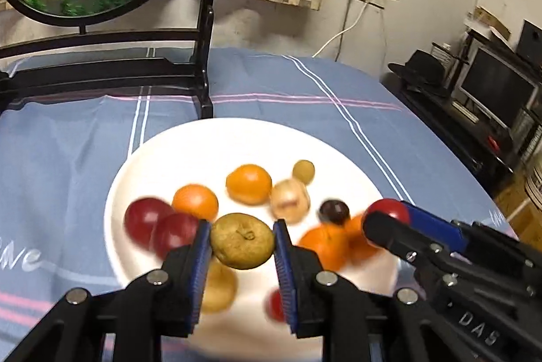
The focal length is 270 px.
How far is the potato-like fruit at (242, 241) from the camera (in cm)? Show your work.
Physical size ≈ 2.4 cm
Edge pixels: (242, 213), (242, 269)
Size in the image = 269 − 213 = 56 px
Depth = focal length × physical size ÷ size in the image = 270 × 2.4 ÷ 56 = 11.6 cm
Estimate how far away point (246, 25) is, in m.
0.965
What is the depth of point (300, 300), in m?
0.073
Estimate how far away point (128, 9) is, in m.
0.289
